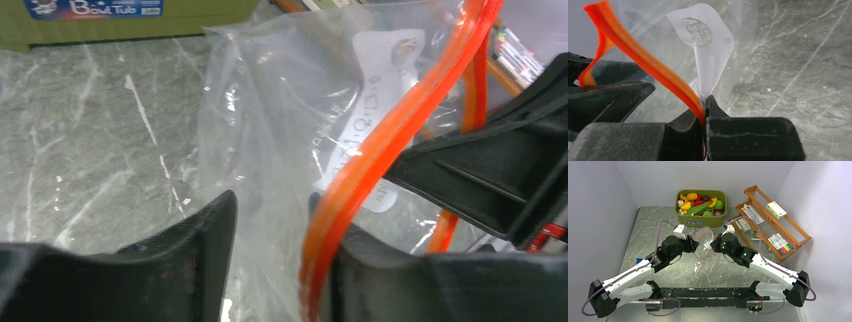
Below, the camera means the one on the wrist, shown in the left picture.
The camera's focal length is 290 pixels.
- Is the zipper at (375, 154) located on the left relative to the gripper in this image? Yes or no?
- No.
